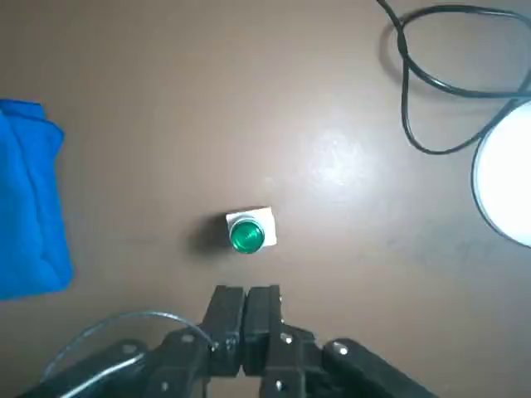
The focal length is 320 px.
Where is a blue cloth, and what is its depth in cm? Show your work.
Location: (29, 199)
Edges: (36, 103), (36, 294)
Span in pixels = 294 - 103 = 191 px
Actual span ≈ 17.5 cm
Depth = focal length · actual span / span in pixels = 320 · 17.5 / 191 = 29.3 cm
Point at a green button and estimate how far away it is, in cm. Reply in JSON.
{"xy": [247, 234], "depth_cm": 22.4}
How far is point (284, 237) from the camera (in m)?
0.305
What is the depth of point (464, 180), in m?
0.298
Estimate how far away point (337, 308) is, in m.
0.311
